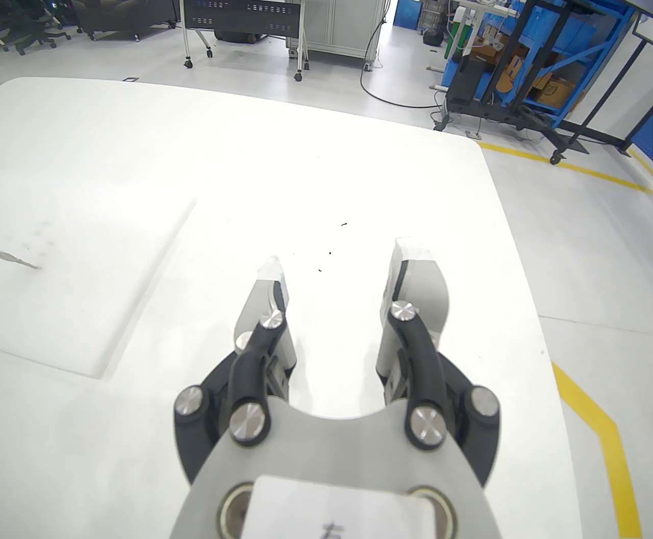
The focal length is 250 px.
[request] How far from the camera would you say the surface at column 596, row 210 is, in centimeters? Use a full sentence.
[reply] The surface at column 596, row 210 has a depth from the camera of 152.5 centimeters.
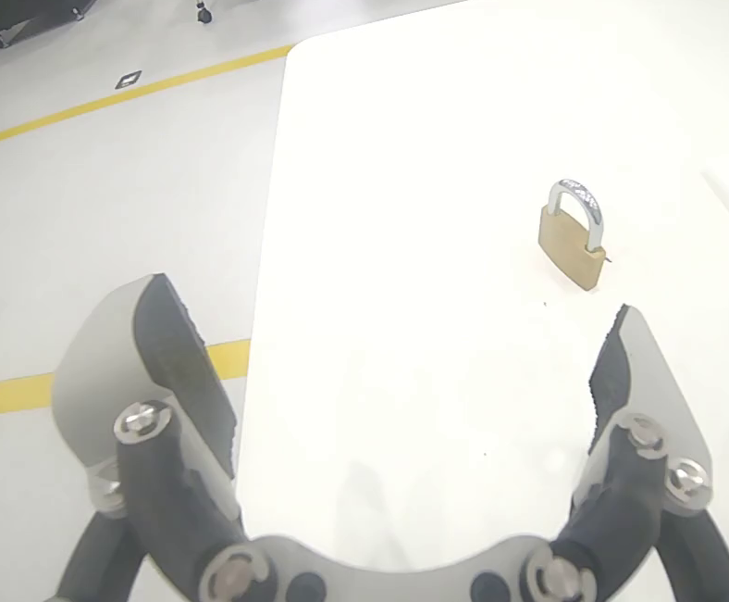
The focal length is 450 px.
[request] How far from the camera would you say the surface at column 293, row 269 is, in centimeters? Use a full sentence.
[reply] The surface at column 293, row 269 has a depth from the camera of 31.5 centimeters.
